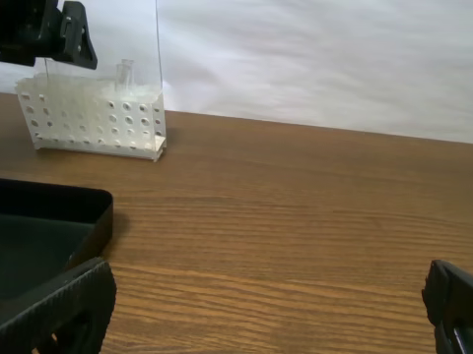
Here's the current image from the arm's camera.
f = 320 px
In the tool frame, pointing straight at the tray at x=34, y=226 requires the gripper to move down.
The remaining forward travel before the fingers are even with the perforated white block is 358 mm.
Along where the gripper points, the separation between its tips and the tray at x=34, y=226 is 195 mm.
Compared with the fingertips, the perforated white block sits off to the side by 263 mm left.
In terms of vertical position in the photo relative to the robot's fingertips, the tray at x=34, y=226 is further up.
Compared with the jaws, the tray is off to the left.
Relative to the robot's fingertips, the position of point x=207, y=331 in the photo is lower.
